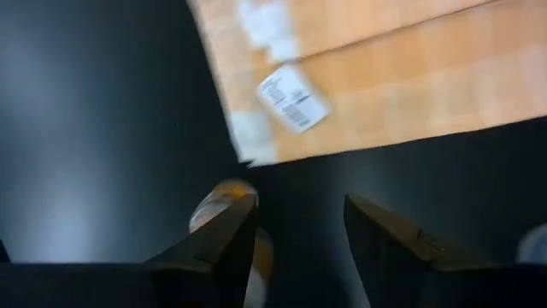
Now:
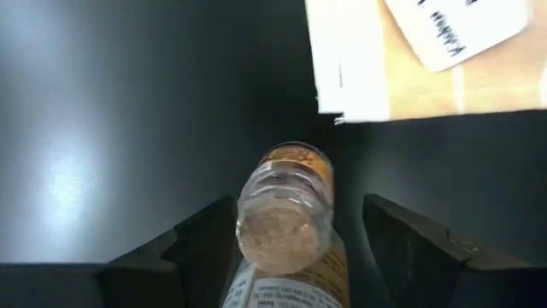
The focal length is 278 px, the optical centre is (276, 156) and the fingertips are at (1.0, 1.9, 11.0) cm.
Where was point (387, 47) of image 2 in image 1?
[269, 124]
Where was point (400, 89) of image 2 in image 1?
[281, 145]
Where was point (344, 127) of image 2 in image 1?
[256, 168]
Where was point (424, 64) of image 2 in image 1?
[289, 131]
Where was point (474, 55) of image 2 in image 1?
[312, 125]
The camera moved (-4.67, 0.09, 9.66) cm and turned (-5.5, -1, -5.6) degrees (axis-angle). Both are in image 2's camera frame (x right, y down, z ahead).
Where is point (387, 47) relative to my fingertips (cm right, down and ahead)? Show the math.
In image 1: (269, 124)
Lens distortion: small
Without the rotation = (269, 124) rotated by (5.5, 1, 5.6) degrees = (278, 96)
Shift in x = 278 - 387 = -109 px
Pixels from centre = 278 - 276 = 2 px
Depth = (focal length * move right - pixels from centre * move ahead) / shift = (278 * (-4.67) - 2 * 9.66) / (-109) = (-1298.26 - 19.32) / (-109) = -1317.58 / (-109) = 12.1 cm
Right of the camera = (x - centre x) * depth / focal length = (387 - 276) * 12.1 / 278 = 4.8 cm
Down from the camera = (y - centre y) * depth / focal length = (47 - 156) * 12.1 / 278 = -4.7 cm
Offset = (right, down, depth) - fingertips = (4.8, -4.7, 12.1) - (1.0, 1.9, 11.0) = (3.8, -6.6, 1.1) cm
Between the fingers? no
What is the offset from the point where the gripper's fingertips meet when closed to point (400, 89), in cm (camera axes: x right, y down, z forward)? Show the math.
In image 1: (281, 145)
Lens distortion: small
Without the rotation = (281, 145) rotated by (5.5, 1, 5.6) degrees = (288, 119)
Shift in x = 288 - 400 = -112 px
Pixels from centre = 288 - 276 = 12 px
Depth = (focal length * move right - pixels from centre * move ahead) / shift = (278 * (-4.67) - 12 * 9.66) / (-112) = (-1298.26 - 115.92) / (-112) = -1414.18 / (-112) = 12.6 cm
Right of the camera = (x - centre x) * depth / focal length = (400 - 276) * 12.6 / 278 = 5.6 cm
Down from the camera = (y - centre y) * depth / focal length = (89 - 156) * 12.6 / 278 = -3.0 cm
Offset = (right, down, depth) - fingertips = (5.6, -3.0, 12.6) - (1.0, 1.9, 11.0) = (4.6, -4.9, 1.6) cm
Between the fingers? no
